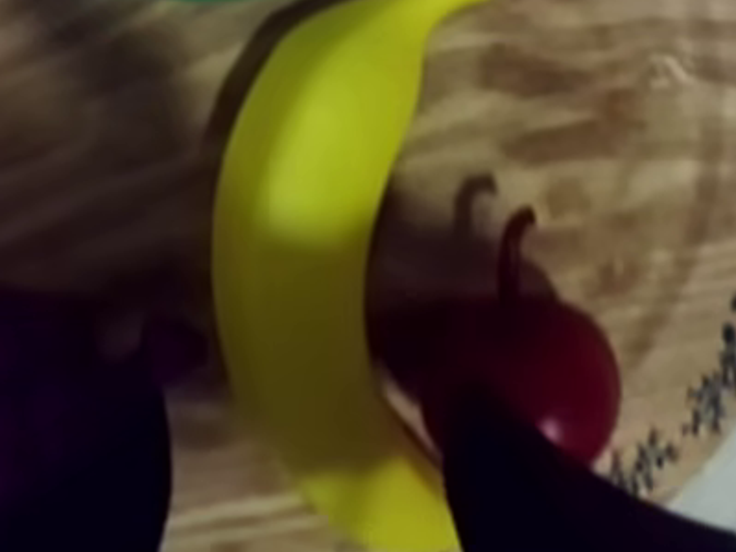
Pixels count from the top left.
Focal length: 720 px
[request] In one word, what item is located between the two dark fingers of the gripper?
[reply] Banana
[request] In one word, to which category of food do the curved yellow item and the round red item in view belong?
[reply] Fruit
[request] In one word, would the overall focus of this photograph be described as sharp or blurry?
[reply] Blurry
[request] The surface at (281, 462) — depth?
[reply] 15.9 cm
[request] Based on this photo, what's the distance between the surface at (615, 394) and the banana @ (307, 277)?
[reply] 7.7 cm
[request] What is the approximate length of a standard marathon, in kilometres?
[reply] A standard marathon is approximately 42 kilometres long.
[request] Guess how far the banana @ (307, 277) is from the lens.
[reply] 14.2 cm
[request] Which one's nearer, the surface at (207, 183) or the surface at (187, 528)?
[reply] the surface at (207, 183)
